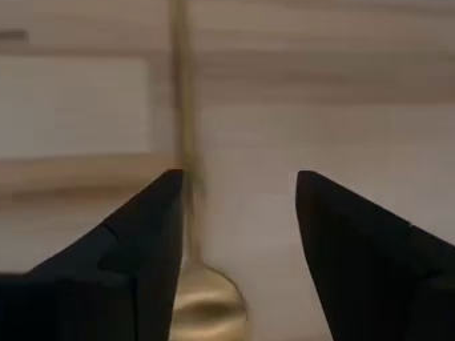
Measured only along the gripper's pointing direction, how far away from the fingertips is the loose spoon near [208, 309]? (Unit: millimeters) -> About 53 millimeters.
How far across, left or right, is the loose spoon near [208, 309] from the jaws? (Unit: millimeters) -> 10 millimeters left.
The loose spoon near [208, 309] relative to the end effector axis, up/down, as seen from the wrist camera? (Unit: millimeters) -> 89 millimeters down.
